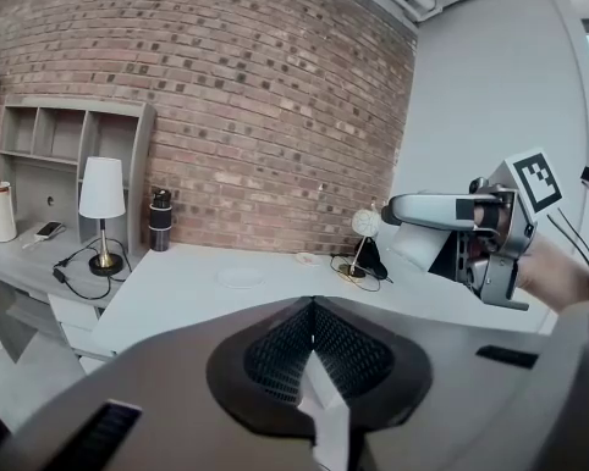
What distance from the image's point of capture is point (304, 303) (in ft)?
0.347

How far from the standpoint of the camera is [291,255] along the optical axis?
3.377 feet

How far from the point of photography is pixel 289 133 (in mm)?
808

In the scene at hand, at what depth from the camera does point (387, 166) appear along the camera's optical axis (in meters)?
1.067

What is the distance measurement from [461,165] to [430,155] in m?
0.208

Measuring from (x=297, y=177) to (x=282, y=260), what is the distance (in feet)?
1.416

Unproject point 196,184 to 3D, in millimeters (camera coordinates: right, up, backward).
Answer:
(-447, 218, -767)

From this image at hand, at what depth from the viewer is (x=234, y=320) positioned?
8.9cm

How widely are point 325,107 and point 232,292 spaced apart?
95.3 cm

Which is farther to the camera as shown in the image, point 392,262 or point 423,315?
point 392,262

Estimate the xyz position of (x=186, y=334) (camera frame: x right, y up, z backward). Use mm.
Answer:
(-47, -44, -72)

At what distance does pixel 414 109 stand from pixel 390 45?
1.594 ft

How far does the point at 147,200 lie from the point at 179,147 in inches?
11.15

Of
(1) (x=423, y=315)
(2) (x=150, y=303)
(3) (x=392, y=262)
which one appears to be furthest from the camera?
(3) (x=392, y=262)

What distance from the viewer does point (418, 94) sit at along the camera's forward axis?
874 millimetres

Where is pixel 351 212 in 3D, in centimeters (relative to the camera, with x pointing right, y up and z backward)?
(34.9, 13.6, -109.5)

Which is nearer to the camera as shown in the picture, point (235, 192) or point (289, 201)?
point (235, 192)

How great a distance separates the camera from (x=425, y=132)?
873 millimetres

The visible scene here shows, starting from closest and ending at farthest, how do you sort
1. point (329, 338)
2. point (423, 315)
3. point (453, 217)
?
point (329, 338)
point (453, 217)
point (423, 315)

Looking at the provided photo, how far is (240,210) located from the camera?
2.870 ft

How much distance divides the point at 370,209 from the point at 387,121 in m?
0.592

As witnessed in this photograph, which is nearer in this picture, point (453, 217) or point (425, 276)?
point (453, 217)

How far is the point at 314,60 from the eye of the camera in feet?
2.271
